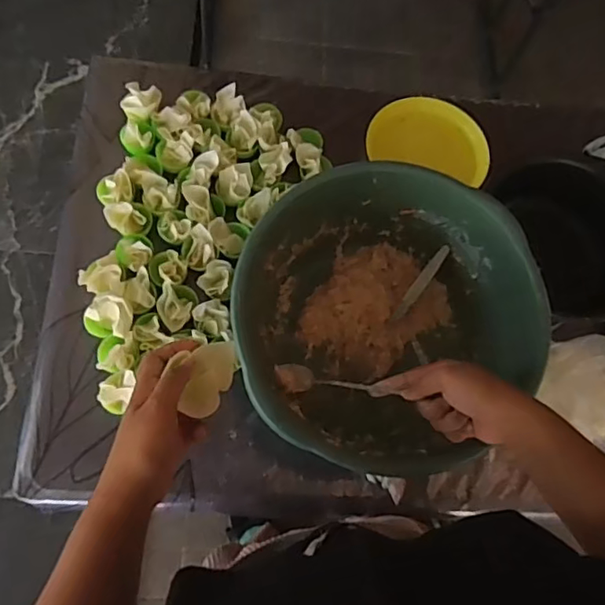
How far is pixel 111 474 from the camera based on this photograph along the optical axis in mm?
410

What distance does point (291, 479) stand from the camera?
2.224 ft

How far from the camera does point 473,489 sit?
0.698 metres

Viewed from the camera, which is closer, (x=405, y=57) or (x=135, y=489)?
(x=135, y=489)

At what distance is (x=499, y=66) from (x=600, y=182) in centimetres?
128.9

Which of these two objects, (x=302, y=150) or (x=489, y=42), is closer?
(x=302, y=150)

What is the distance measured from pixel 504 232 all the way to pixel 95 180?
0.532 meters

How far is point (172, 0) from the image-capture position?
177.3cm

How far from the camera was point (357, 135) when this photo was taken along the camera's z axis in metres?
0.815

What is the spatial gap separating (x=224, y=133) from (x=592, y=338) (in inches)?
21.98

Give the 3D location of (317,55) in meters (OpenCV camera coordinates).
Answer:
(0.049, -0.791, 1.789)

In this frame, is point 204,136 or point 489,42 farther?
point 489,42

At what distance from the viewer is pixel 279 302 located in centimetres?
72.0

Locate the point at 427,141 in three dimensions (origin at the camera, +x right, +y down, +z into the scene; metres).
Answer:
(0.190, -0.246, 0.852)

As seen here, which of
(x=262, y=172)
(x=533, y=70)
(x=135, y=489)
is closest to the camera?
(x=135, y=489)

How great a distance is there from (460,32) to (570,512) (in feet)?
5.718

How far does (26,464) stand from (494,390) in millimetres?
523

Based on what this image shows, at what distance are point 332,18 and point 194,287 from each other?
54.01 inches

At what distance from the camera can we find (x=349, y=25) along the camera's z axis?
1751 millimetres

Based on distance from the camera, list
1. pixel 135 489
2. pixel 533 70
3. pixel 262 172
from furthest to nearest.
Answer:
pixel 533 70
pixel 262 172
pixel 135 489

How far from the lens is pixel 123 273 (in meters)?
0.690

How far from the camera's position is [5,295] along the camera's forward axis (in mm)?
1425

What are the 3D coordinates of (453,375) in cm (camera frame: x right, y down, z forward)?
(13.7, 6.7, 50.7)
